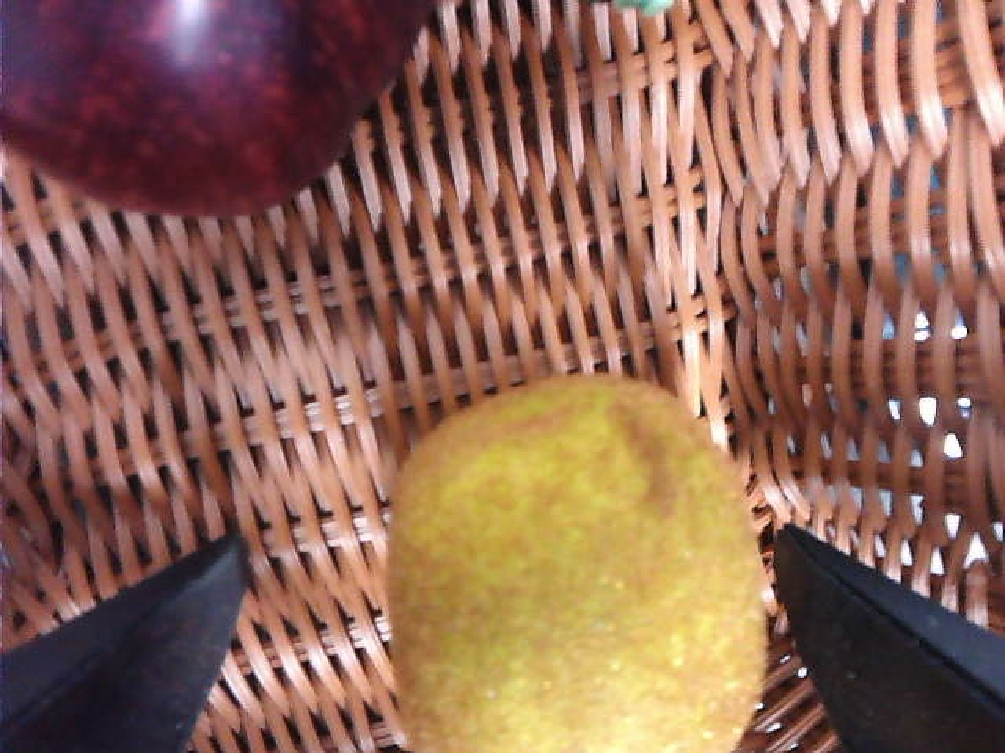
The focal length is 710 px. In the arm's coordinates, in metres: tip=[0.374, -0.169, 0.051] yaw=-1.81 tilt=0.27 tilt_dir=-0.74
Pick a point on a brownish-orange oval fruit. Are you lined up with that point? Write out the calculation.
Brownish-orange oval fruit: pixel (577, 570)
Spot straight below the gripper: (520, 548)
Offset right in the picture ≈ 0.003 m
Offset up in the picture ≈ 0.009 m (measured in the arm's xy plane; from this camera angle, the point appears below the landing spot)
Picture right, in the arm's axes = (cos(yaw), sin(yaw)) = (cos(-1.81), sin(-1.81)) = (-0.237, -0.972)
Picture up, in the arm's axes = (-sin(yaw), cos(yaw)) = (0.972, -0.237)
Move = offset right × picture right + offset up × picture up = 0.003 × (-0.237, -0.972) + 0.009 × (0.972, -0.237) = (0.008, -0.005) m
New position = tip + move = (0.374, -0.169) + (0.008, -0.005) = (0.382, -0.174) m
Distance to move = √(0.008² + (-0.005)²) = 0.009 m
Lined up (within 0.02 m)? 0.009 < 0.02, so yes
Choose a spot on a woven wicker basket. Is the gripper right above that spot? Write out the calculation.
Woven wicker basket: pixel (628, 253)
Spot straight below the gripper: (520, 548)
Offset right in the picture ≈ 0.023 m
Offset up in the picture ≈ 0.052 m
Picture right, in the arm's axes = (cos(yaw), sin(yaw)) = (cos(-1.81), sin(-1.81)) = (-0.237, -0.972)
Picture up, in the arm's axes = (-sin(yaw), cos(yaw)) = (0.972, -0.237)
Move = offset right × picture right + offset up × picture up = 0.023 × (-0.237, -0.972) + 0.052 × (0.972, -0.237) = (0.045, -0.035) m
New position = tip + move = (0.374, -0.169) + (0.045, -0.035) = (0.419, -0.204) m
Distance to move = √(0.045² + (-0.035)²) = 0.057 m
Lined up (within 0.02 m)? 0.057 ≥ 0.02, so no
